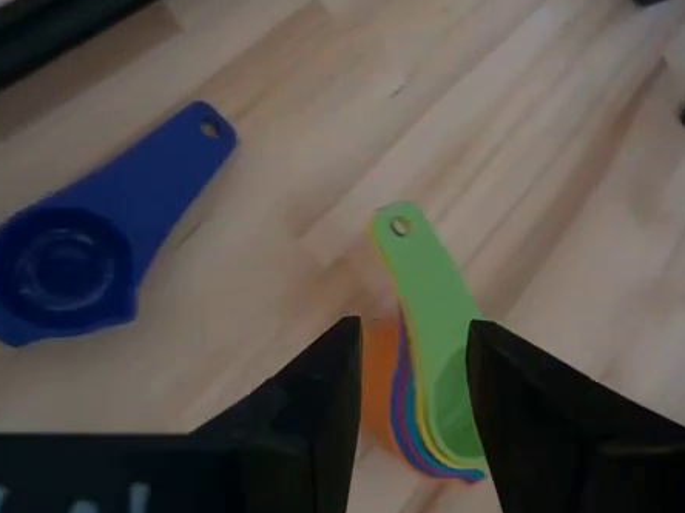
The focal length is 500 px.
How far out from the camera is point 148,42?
0.792ft

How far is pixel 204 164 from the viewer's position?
0.783 feet

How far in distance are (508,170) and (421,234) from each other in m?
0.144

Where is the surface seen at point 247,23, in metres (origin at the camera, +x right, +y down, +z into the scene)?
(-0.049, -0.122, 0.264)

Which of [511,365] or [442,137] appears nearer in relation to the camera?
[511,365]

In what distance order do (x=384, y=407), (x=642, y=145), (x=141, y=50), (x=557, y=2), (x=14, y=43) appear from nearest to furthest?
(x=14, y=43), (x=141, y=50), (x=384, y=407), (x=557, y=2), (x=642, y=145)

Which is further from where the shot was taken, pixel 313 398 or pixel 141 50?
pixel 141 50

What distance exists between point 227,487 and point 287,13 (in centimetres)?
28.3

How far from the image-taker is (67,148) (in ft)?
0.735

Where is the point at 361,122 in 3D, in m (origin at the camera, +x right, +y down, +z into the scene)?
(0.012, -0.079, 0.293)

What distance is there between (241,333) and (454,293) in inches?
4.24

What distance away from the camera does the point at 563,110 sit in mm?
378

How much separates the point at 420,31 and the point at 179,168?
183 mm

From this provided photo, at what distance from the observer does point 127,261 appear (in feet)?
0.710

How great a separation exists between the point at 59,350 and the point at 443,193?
0.225 metres

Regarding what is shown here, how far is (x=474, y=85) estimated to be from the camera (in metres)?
0.336

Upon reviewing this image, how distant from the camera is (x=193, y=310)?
0.245 m

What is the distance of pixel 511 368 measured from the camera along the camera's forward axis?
7.8 centimetres

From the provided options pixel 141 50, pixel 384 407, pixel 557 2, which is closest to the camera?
pixel 141 50

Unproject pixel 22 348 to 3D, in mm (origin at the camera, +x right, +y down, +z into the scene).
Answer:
(-131, 38, 213)

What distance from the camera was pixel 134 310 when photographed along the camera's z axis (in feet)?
0.714

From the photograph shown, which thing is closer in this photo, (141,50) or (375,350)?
(141,50)

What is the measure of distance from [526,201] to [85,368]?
291 mm
